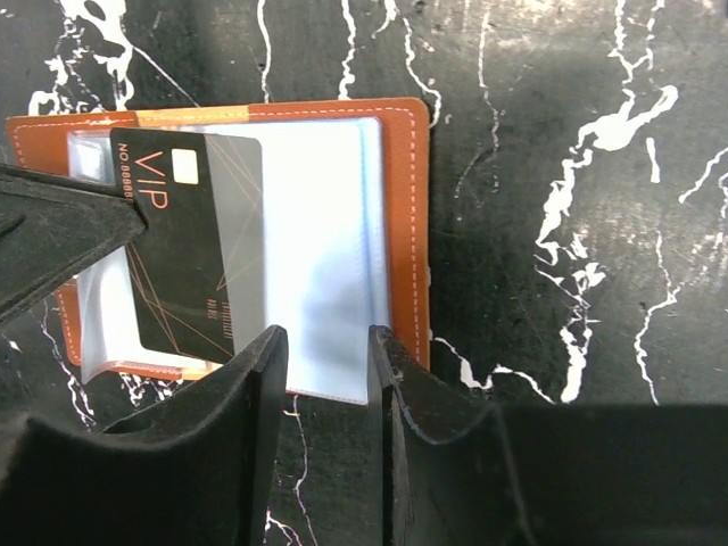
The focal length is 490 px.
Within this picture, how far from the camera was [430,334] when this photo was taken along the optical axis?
0.16m

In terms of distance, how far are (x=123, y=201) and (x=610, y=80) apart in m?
0.15

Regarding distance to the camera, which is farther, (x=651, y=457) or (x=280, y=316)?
(x=280, y=316)

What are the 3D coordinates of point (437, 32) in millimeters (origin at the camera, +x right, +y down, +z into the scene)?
(19, -64, 132)

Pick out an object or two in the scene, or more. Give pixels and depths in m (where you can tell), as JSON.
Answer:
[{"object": "clear pocket", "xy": [322, 262]}, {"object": "black credit card marked VIP", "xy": [185, 262], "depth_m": 0.174}]

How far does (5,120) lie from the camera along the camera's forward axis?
19.2 cm

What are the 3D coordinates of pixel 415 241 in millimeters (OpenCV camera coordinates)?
(16, -10, 151)

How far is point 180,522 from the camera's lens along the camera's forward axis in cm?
6.0

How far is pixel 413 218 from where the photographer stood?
149 millimetres

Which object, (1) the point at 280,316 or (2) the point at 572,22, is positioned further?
(1) the point at 280,316

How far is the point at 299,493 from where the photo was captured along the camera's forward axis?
0.21 metres

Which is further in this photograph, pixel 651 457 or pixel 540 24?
pixel 540 24

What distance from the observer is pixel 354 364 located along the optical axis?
169mm

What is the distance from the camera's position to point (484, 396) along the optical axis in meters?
0.17

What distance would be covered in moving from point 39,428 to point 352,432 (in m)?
0.16

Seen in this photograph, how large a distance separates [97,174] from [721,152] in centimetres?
19.2

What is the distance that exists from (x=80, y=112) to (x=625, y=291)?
19.4cm

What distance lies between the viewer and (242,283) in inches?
6.74
